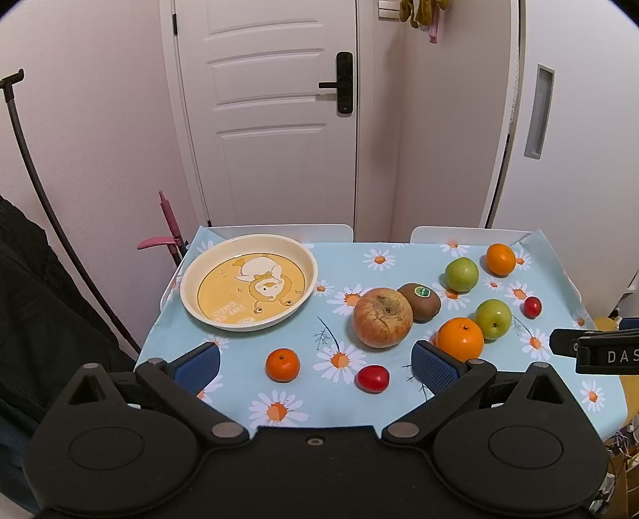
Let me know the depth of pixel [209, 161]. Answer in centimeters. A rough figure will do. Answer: 128 cm from the camera.
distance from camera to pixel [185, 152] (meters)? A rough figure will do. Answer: About 1.23 m from the camera.
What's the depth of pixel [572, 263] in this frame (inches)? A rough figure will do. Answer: That's 25 in.
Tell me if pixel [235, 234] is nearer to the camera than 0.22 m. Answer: no
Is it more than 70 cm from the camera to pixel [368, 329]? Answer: no
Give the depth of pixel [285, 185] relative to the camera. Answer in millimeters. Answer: It's roughly 1366 mm from the lens.
